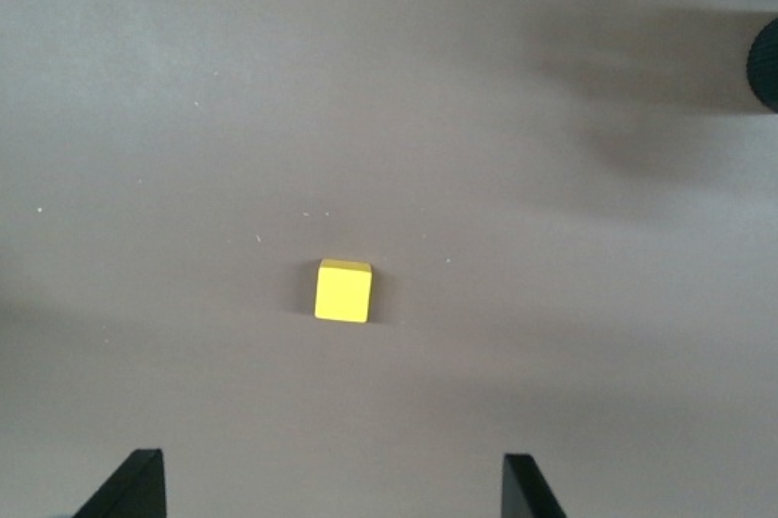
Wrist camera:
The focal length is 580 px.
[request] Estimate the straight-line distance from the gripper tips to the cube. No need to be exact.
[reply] It's 39 centimetres.
